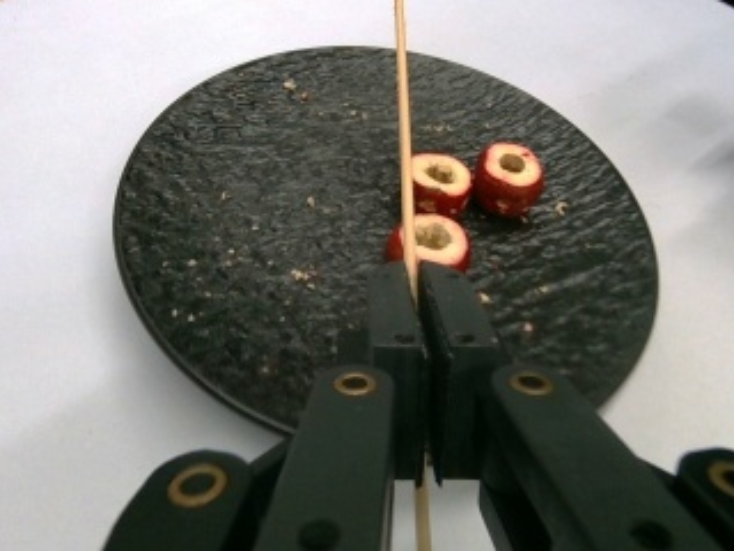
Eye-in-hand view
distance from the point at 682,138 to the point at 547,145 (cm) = 11.3
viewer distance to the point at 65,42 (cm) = 26.6
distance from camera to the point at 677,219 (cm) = 24.7
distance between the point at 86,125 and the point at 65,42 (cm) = 7.3
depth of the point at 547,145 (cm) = 23.7
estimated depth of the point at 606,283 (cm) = 19.1
